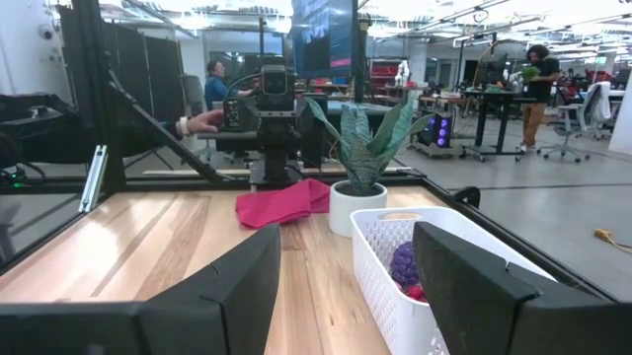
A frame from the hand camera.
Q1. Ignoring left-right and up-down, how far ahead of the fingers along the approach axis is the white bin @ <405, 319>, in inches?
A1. Close to 4.4 inches.

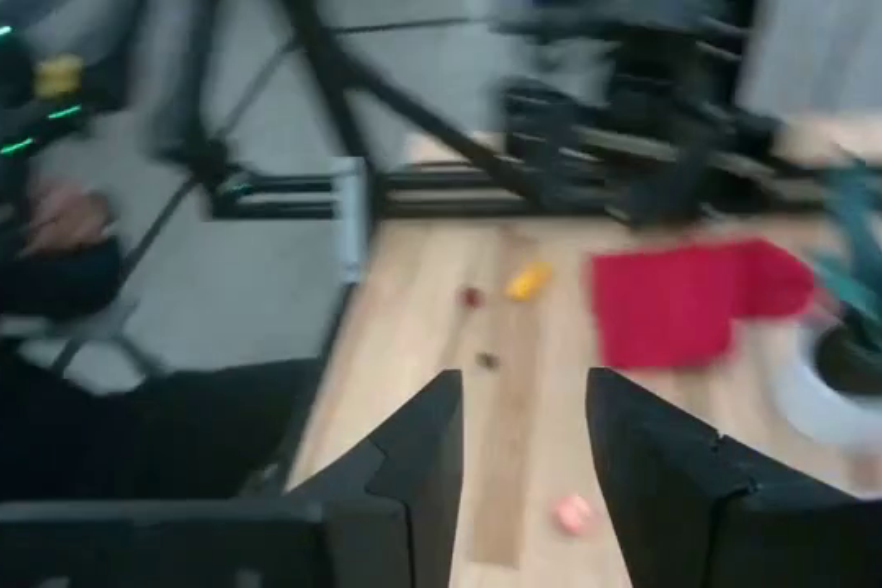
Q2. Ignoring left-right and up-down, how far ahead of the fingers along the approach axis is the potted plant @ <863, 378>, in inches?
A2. Close to 10.7 inches.

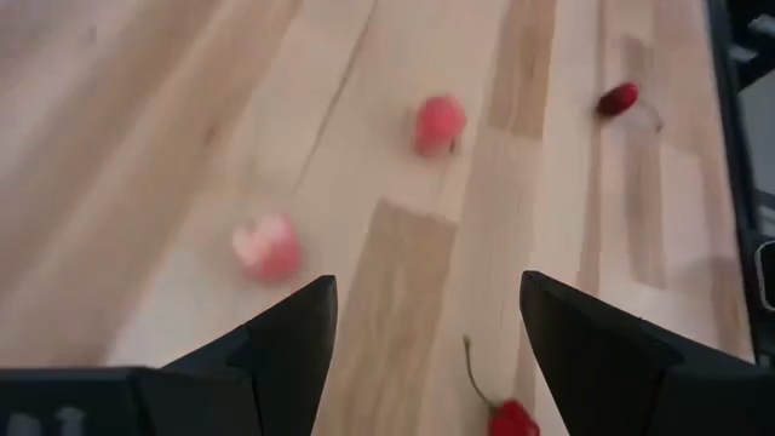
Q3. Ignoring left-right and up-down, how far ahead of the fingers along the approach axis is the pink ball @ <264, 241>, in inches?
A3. Close to 2.3 inches.

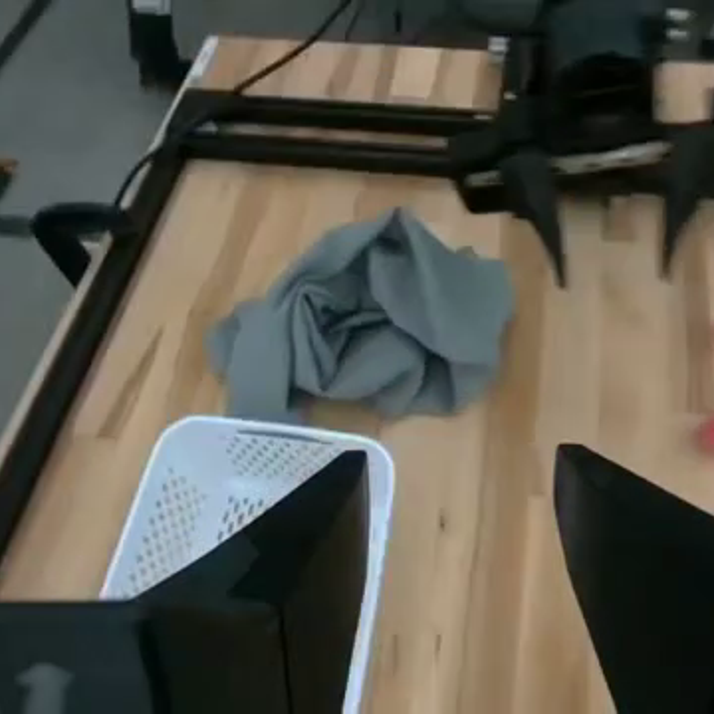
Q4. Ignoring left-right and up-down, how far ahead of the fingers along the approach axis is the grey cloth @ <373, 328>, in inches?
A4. Close to 14.8 inches.

